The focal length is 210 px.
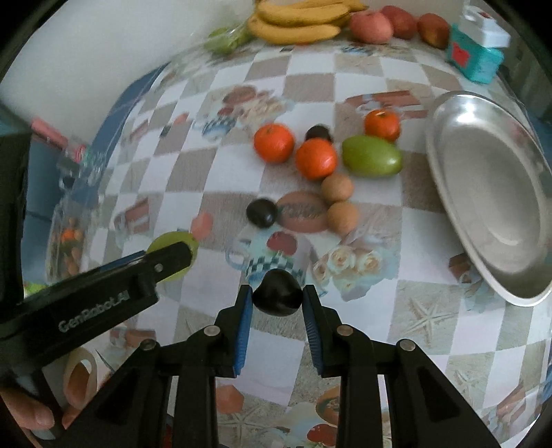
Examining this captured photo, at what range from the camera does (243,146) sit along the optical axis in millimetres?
224

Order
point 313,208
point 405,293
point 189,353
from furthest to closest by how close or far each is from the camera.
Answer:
point 313,208 → point 405,293 → point 189,353

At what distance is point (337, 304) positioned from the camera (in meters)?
0.16

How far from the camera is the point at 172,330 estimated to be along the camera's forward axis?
19.7 centimetres

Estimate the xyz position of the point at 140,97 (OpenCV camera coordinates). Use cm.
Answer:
(-35.9, -37.4, 38.6)

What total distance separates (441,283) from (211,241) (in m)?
0.22

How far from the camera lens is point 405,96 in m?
0.18

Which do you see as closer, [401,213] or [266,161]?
[401,213]

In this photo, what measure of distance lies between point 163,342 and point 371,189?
270mm

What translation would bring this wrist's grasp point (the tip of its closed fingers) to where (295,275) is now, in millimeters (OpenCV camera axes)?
(16, -4, 45)

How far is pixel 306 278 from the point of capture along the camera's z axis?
0.17 metres

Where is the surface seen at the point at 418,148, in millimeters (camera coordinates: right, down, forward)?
(145, -90, 164)

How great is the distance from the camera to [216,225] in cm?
20.9

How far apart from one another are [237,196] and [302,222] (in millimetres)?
73

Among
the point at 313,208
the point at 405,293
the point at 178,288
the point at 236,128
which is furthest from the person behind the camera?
the point at 236,128

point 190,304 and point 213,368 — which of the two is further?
point 190,304

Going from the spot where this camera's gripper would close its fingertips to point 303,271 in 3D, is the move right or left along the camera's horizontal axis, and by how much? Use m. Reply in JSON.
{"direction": "right", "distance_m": 0.022}

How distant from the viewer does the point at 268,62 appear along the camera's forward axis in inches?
9.95

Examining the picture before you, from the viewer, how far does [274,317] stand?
172 millimetres

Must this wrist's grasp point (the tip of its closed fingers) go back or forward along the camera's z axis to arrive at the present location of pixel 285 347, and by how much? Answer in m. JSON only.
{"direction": "forward", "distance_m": 0.033}

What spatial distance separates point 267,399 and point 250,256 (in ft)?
0.45

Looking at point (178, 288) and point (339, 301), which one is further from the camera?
point (178, 288)

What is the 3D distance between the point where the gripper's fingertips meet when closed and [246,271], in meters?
0.07

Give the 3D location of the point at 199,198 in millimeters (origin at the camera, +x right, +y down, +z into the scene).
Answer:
(-85, -43, 225)

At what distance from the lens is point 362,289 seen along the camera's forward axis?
6.15 inches

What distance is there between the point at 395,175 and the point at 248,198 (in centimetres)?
14.5

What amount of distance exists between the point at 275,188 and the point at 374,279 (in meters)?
0.12
